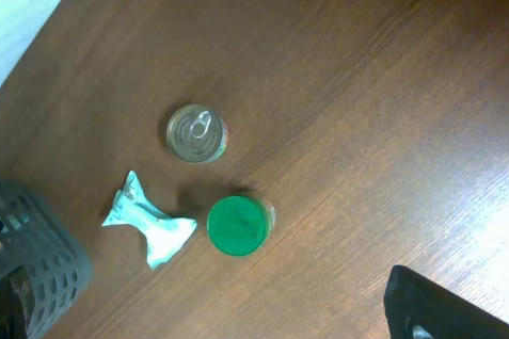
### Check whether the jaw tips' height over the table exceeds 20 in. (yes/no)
No

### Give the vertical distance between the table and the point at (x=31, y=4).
1.5 in

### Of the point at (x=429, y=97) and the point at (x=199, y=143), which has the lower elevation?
The point at (x=429, y=97)

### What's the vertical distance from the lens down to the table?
17.7 in

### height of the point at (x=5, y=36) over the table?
1.8 in

